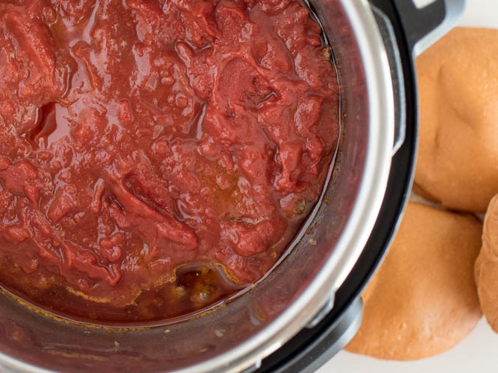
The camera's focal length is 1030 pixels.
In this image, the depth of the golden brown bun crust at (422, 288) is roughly 613 mm.
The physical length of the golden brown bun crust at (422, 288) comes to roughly 95 mm.
